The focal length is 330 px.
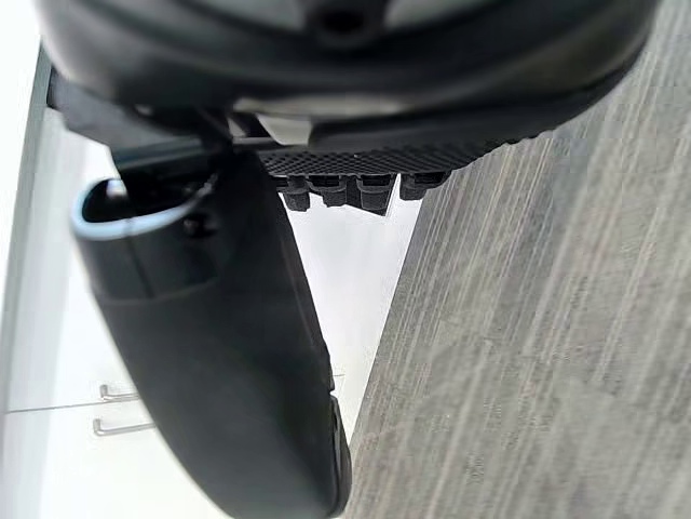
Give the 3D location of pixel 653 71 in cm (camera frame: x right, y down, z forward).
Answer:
(50.9, -32.1, 53.8)

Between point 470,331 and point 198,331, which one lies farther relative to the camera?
point 470,331

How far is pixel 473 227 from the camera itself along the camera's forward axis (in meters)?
0.727

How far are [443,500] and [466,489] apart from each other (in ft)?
0.227

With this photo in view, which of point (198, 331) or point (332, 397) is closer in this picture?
point (198, 331)

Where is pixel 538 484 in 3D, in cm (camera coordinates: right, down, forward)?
(33.6, 39.6, 58.5)

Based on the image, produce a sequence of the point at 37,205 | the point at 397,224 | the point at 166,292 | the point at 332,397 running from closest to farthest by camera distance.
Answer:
1. the point at 166,292
2. the point at 332,397
3. the point at 37,205
4. the point at 397,224

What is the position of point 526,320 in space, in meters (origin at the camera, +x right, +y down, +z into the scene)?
(0.337, 0.109, 0.629)

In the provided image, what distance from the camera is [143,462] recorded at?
57.1 cm

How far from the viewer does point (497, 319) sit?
66.9cm

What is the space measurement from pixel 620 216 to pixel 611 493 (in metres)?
0.445

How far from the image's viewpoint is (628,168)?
547mm

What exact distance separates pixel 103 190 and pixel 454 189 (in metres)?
0.795

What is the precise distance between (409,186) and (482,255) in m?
0.634

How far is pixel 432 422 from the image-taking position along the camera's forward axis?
0.746 m

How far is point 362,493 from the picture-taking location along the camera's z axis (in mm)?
869

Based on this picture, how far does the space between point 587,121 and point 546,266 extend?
0.897ft

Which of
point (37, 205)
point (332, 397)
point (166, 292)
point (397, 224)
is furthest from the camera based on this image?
point (397, 224)

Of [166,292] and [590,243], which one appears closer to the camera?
[166,292]

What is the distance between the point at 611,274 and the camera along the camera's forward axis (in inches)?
21.44

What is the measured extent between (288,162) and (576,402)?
26.76 inches

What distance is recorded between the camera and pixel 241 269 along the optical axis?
5.1cm

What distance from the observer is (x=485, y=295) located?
0.691 m
